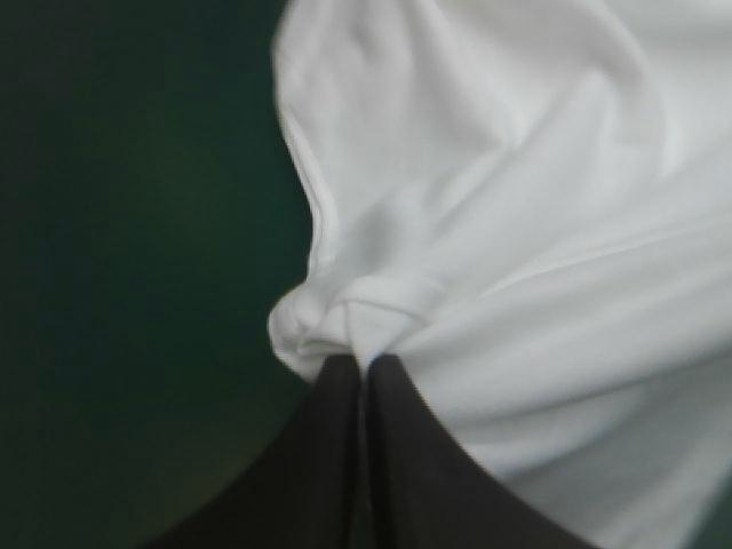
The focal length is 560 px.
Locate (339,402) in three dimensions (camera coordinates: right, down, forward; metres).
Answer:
(-0.004, 0.026, 0.094)

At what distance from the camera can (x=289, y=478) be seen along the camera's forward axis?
0.073 m

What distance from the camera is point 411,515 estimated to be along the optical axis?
64mm

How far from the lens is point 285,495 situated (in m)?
0.069

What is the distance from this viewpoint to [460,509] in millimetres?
65

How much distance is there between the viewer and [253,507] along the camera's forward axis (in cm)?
6.6

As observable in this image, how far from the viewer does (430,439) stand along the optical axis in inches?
3.28

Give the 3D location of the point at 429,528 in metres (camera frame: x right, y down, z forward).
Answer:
(0.007, 0.030, 0.061)

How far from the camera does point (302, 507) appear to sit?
0.066 m

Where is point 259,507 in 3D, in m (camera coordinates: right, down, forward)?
(-0.012, 0.030, 0.066)

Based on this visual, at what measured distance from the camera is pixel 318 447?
8.1 centimetres

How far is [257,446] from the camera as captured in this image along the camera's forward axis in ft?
0.760
